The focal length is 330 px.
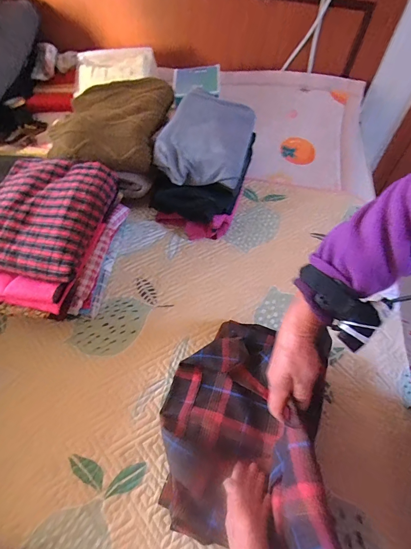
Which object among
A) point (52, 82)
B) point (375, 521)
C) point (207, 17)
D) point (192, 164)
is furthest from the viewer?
point (52, 82)

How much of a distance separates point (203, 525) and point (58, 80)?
129.7 cm

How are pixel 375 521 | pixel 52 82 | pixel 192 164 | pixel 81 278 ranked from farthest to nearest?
1. pixel 52 82
2. pixel 192 164
3. pixel 81 278
4. pixel 375 521

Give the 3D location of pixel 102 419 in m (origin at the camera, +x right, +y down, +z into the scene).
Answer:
(-0.164, 0.232, 0.527)

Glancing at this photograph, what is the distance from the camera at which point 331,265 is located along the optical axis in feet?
1.225

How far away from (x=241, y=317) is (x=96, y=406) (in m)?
0.300

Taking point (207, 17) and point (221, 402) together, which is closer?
point (221, 402)

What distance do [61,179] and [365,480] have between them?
0.699 m

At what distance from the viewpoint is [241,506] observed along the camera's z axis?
38.6 centimetres

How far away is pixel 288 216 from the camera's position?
0.790 meters

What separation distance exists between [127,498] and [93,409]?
0.465 ft

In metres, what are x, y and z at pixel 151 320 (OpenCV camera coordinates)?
(-0.104, 0.088, 0.630)

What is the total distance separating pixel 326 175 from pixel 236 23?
22.48 inches

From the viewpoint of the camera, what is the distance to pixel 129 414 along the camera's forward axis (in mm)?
531

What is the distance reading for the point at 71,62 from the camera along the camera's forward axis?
1.091m

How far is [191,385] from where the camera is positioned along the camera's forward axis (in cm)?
54.9

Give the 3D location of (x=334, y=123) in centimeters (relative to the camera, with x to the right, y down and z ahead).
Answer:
(40.6, -47.4, 103.7)

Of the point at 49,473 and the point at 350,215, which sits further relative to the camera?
the point at 350,215

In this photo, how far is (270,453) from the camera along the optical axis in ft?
1.629

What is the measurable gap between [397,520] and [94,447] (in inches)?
17.50

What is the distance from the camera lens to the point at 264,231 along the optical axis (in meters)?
0.771

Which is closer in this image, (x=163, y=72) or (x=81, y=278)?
(x=81, y=278)

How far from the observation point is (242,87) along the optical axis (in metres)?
1.046
